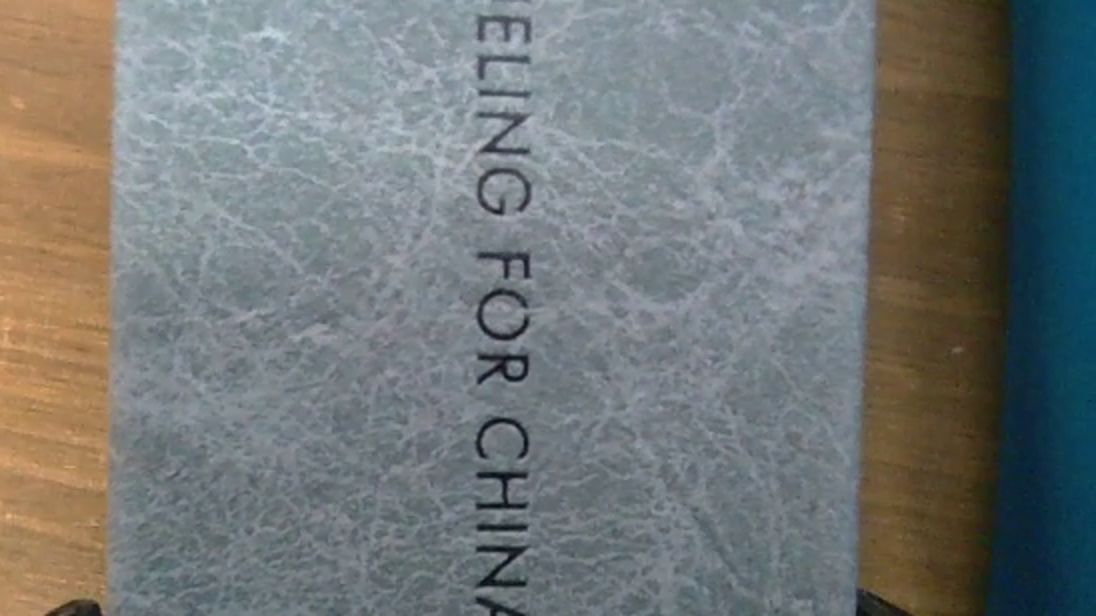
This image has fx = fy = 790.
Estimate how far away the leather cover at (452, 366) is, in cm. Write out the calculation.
True size ≈ 6.3 cm
Edge pixels: (114, 362), (860, 373)
Apparent size = √((860 − 114)² + (373 − 362)²) = 746 px
Depth = focal length × true size / apparent size = 790 × 6.3 / 746 = 6.7 cm
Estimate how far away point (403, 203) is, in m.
0.064
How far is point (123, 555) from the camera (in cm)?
6.5
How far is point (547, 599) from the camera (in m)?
0.066
